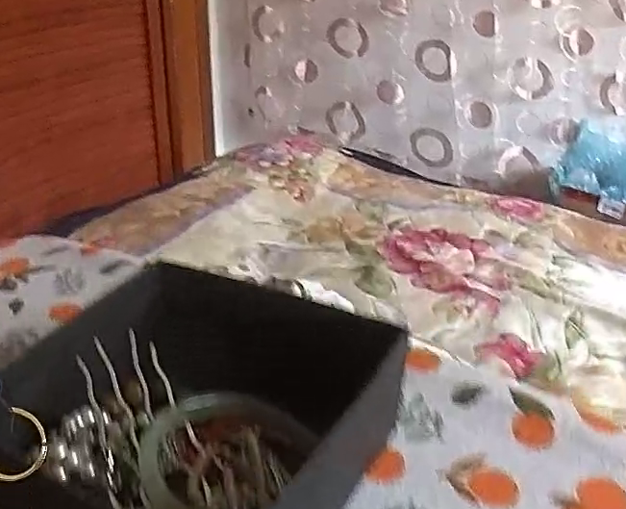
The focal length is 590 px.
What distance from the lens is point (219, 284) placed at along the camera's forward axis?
0.259m

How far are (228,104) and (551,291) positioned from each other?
5.536 ft

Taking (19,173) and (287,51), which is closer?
(19,173)

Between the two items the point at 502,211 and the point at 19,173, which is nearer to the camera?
the point at 19,173

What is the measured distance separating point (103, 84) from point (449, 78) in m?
1.199

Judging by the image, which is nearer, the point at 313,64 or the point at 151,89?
the point at 151,89

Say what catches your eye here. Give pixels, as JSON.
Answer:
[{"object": "green bangle", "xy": [225, 406]}, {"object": "black box", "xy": [339, 393]}]

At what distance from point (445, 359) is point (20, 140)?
96.3cm

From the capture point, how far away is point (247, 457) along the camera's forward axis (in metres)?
0.206

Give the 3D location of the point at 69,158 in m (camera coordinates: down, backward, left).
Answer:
(-0.215, -1.118, 0.474)

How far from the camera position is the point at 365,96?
2105 mm

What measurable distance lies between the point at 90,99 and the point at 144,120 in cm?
18.0

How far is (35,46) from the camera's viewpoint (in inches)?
38.58

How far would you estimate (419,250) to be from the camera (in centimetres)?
109.5

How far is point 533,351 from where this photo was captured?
805 millimetres

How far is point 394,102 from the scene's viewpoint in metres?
2.064

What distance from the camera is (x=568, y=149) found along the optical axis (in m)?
1.847

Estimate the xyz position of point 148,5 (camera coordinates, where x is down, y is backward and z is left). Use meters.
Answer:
(-0.576, -1.211, 0.337)
